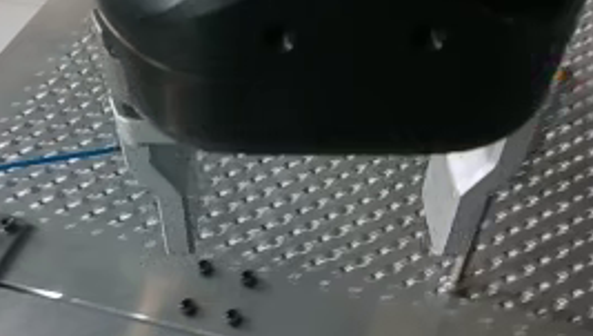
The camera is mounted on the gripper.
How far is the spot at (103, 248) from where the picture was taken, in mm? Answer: Around 447mm.
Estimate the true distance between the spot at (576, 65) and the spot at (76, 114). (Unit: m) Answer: Around 0.418m.
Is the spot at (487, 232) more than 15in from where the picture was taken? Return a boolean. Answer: True
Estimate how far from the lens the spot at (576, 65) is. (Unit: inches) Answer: Close to 23.1in.
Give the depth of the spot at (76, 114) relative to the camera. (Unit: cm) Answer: 54.1cm.
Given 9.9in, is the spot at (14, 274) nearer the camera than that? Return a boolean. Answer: False
